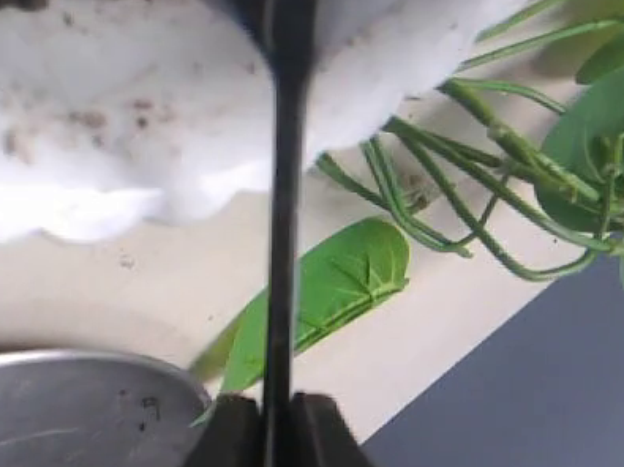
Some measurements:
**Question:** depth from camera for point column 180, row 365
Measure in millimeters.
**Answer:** 307 mm

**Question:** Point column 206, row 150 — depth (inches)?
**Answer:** 3.9 in

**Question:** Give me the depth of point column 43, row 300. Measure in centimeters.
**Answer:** 23.1 cm

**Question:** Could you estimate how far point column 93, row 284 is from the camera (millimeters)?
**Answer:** 240 mm

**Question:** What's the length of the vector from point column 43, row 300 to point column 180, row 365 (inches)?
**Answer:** 3.5 in

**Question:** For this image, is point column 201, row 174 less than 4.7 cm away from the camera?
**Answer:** no

